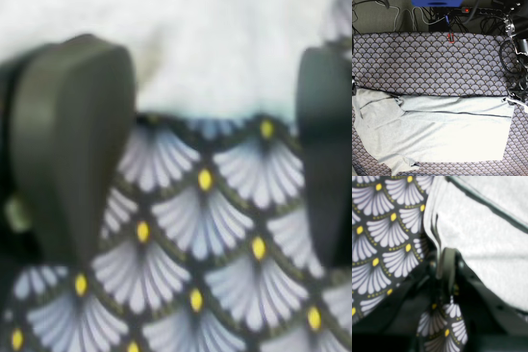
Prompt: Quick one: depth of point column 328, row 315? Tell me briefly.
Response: About 17.5 cm from the camera.

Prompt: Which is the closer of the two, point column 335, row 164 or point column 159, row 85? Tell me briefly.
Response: It's point column 335, row 164.

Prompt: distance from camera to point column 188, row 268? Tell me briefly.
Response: 18.0 cm.

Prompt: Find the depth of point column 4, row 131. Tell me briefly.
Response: 8.3 cm or so.

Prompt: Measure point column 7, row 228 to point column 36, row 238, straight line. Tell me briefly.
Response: Best guess: 0.6 cm.

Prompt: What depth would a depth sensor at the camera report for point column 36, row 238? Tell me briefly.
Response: Roughly 9.3 cm from the viewpoint.

